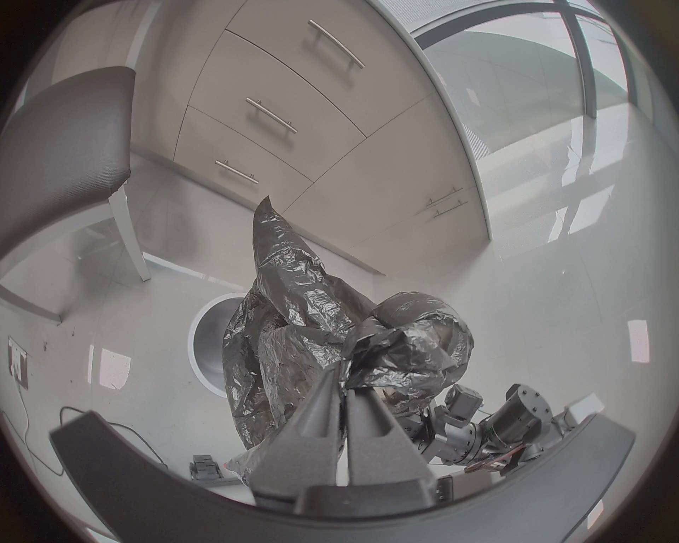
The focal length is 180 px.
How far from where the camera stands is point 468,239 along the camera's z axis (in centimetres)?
81.0

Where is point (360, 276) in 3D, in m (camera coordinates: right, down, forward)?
(0.142, 0.030, 1.189)

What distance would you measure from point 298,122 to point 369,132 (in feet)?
0.610

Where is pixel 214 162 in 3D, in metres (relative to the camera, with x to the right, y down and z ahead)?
(-0.398, -0.350, 0.459)

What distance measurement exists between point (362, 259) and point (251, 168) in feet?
2.309

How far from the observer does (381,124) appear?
15.10 inches

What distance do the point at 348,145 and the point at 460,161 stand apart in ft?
1.167

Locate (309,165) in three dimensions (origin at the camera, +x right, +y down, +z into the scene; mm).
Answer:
(-88, -322, 505)

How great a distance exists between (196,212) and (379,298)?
110.3cm

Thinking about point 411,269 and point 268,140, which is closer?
point 268,140

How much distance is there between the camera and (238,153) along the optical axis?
0.447m

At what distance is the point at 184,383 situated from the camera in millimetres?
376

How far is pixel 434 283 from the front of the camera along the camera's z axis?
37.43 inches

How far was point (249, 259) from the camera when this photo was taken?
67.2 cm

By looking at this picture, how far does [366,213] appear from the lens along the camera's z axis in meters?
0.693

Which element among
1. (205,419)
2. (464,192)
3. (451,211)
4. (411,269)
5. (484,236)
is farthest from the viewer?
(411,269)

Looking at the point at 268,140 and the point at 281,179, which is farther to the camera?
the point at 281,179

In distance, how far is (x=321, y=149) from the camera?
1.491ft

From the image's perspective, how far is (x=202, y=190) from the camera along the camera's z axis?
587 millimetres

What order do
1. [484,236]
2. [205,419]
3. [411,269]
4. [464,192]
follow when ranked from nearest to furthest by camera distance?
[205,419] < [464,192] < [484,236] < [411,269]

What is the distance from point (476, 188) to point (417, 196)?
9.21 inches

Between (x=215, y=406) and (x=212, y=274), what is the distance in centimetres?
43.0

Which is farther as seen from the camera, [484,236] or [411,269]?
[411,269]
